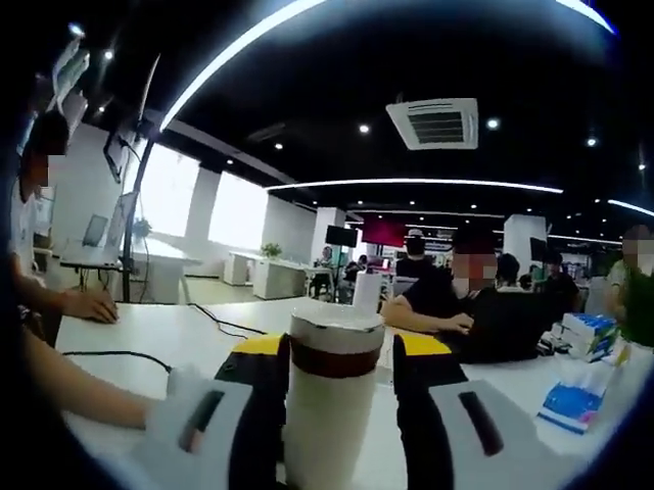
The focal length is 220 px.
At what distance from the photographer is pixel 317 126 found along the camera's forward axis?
3.053 metres

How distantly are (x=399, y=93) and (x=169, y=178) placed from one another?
451.9 cm

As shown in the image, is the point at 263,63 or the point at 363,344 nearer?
the point at 363,344

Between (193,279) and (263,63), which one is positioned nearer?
(263,63)

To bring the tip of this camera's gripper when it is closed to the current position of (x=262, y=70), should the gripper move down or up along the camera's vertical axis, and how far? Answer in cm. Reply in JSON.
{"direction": "up", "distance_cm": 207.0}

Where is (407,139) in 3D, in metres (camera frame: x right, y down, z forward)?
(0.899, -1.305, 2.545)

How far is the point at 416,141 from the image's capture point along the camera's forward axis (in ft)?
8.366

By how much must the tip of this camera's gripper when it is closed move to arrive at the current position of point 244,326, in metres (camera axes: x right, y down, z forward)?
(-0.300, 0.215, 0.448)

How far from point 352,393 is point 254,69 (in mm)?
2935

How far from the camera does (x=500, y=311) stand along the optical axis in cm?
40.2

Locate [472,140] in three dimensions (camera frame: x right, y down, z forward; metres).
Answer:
(1.682, -1.232, 2.137)

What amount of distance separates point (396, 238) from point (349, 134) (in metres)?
1.814

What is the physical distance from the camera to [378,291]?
2.569 feet

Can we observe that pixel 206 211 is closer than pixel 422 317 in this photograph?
No

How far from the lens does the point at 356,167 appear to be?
4.328m

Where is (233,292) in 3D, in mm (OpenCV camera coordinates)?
(-2005, 1039, 3654)

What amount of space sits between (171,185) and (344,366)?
16.518ft

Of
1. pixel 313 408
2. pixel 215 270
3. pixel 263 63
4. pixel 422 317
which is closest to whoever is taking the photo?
pixel 313 408

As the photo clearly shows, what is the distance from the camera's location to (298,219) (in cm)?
662.0

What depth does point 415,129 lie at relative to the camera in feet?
7.479

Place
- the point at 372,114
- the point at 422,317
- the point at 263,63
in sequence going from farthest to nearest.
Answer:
the point at 372,114 → the point at 263,63 → the point at 422,317

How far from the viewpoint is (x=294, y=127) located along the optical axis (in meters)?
3.141

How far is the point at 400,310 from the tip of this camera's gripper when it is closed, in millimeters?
773

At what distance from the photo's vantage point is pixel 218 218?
15.119 feet

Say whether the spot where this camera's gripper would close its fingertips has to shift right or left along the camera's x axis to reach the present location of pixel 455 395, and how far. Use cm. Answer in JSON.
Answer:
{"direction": "right", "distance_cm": 2.7}

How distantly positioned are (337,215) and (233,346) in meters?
5.748

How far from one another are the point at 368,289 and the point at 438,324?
29.8 cm
